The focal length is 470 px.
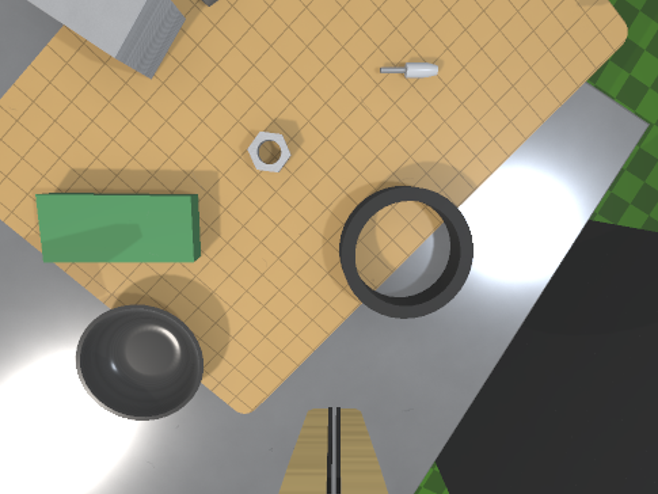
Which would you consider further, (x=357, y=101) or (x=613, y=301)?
(x=613, y=301)

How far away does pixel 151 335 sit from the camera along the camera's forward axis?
350 mm

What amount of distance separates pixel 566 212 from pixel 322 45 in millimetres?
221

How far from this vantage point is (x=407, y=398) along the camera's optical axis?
0.38 meters

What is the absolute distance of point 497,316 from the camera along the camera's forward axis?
0.37 m

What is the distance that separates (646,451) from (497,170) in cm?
40.2

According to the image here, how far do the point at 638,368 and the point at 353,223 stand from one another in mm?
479

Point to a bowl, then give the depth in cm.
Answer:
(139,363), 35.3 cm

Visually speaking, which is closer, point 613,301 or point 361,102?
point 361,102

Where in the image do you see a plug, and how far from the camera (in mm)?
(413, 69), 322 mm

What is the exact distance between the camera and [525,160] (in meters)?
0.35

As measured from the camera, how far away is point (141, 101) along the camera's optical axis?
0.33m

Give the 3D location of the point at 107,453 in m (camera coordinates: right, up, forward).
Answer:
(-0.176, -0.166, 0.370)

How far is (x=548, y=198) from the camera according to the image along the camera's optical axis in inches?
13.93

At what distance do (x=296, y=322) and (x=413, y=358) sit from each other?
0.10 m

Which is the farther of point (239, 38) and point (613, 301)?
point (613, 301)

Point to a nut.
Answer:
(255,151)

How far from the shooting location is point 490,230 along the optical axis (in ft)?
1.17

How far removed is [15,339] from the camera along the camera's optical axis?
35.1cm

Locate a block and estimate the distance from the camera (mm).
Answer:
[118,227], 317 mm

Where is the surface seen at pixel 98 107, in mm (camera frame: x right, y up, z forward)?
(-156, 94, 326)
